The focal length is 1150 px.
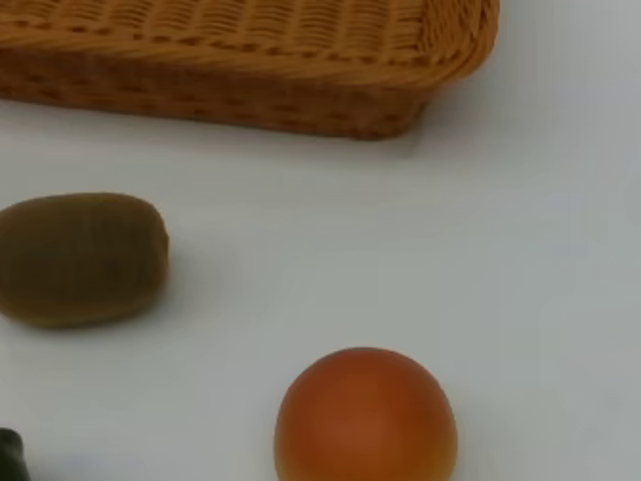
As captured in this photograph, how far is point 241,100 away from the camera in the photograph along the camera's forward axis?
1.767 feet

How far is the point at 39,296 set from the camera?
44.8 cm

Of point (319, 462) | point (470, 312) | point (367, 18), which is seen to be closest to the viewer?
point (319, 462)

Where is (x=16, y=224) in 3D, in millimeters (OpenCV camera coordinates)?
(-118, -6, 445)

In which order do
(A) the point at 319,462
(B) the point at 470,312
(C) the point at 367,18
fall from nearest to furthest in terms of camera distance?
1. (A) the point at 319,462
2. (B) the point at 470,312
3. (C) the point at 367,18

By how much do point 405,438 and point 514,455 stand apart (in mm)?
66

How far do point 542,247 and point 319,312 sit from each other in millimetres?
107

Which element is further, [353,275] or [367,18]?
[367,18]

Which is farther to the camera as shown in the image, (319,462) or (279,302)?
(279,302)

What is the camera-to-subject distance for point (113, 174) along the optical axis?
53.3cm

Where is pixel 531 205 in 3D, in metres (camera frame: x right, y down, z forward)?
(0.097, -0.016, 0.529)

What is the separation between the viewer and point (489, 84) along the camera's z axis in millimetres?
589

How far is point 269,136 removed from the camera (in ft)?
1.820

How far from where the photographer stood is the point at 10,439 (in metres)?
0.397

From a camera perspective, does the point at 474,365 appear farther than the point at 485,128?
No

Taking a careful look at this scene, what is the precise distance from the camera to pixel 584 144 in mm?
559

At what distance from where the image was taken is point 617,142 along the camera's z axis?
56.0 centimetres

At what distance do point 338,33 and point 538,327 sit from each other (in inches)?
8.46

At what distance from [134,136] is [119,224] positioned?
11.1cm

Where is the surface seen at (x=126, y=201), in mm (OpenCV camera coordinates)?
(-77, -16, 458)

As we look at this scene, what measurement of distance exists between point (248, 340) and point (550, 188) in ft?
0.542

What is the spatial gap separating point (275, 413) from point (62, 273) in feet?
0.324

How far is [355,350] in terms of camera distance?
42.6 cm
